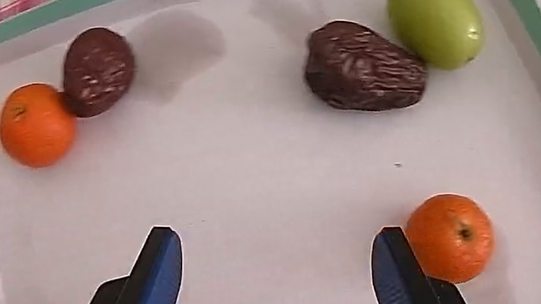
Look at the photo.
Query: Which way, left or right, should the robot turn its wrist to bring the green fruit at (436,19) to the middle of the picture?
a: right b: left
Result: a
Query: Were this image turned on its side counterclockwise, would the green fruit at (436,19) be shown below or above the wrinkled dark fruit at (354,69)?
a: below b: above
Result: b
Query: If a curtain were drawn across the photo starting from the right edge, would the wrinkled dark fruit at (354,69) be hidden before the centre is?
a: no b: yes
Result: b
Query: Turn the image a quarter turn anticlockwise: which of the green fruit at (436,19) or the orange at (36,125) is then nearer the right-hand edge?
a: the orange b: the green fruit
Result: a
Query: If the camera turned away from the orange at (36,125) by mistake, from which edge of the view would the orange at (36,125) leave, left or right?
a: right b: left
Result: b
